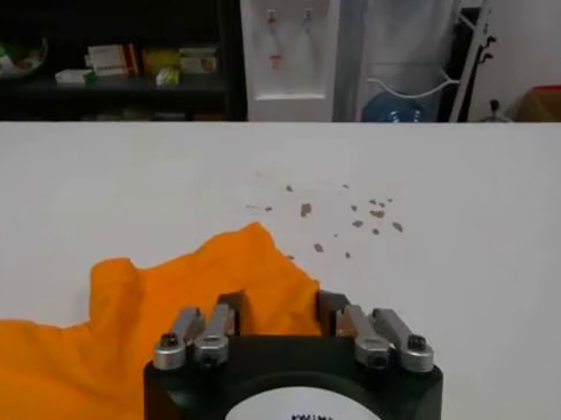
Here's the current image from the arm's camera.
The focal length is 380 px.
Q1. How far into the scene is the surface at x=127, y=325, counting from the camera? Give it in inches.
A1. ~9.0 in

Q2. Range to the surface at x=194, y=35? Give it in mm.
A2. ~1513 mm

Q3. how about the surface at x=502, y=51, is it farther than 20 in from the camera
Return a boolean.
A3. true

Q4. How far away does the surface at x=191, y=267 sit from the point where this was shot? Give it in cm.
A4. ~25.5 cm

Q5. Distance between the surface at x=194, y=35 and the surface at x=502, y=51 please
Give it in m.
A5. ~1.231 m

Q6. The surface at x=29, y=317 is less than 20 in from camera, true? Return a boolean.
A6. true

